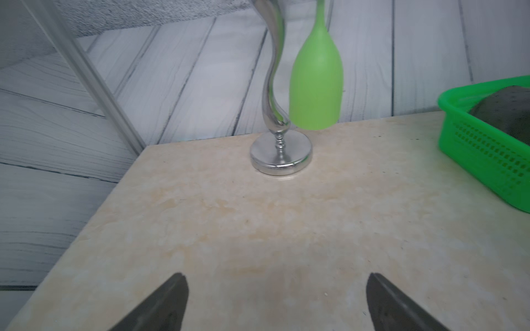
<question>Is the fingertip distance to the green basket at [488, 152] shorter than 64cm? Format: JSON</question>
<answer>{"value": true}</answer>
